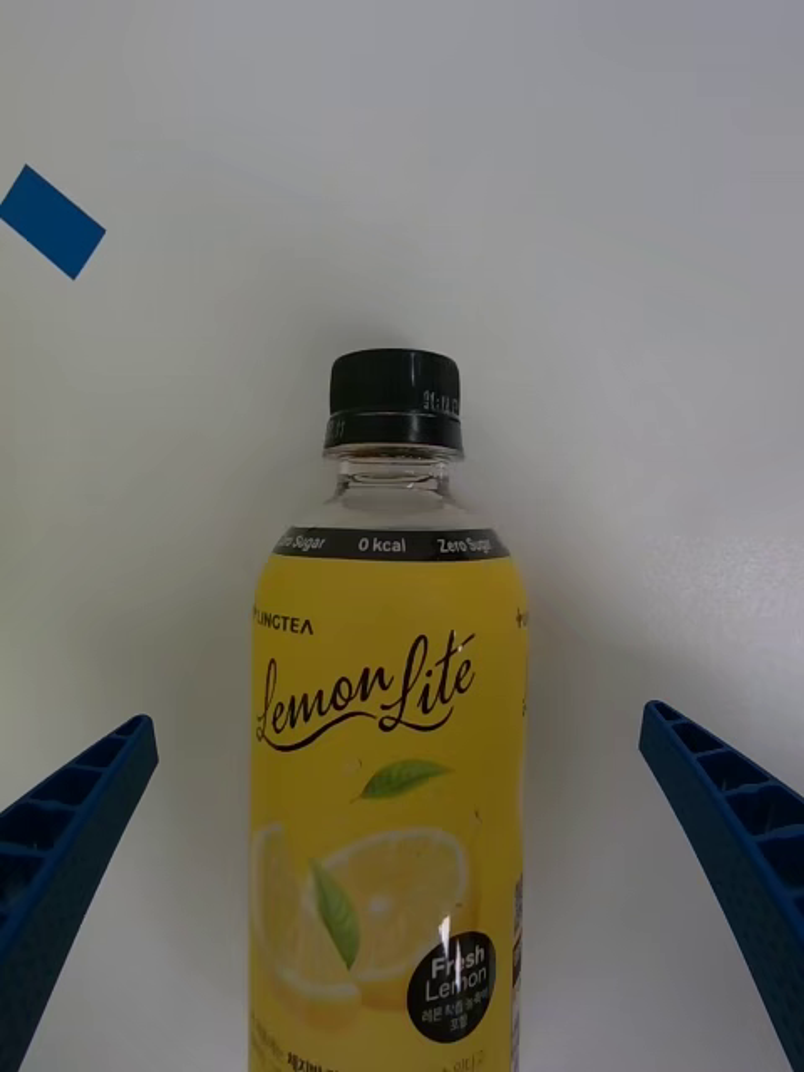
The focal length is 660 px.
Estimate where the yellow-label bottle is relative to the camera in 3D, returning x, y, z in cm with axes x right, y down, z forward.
(-0.2, 2.7, 12.4)
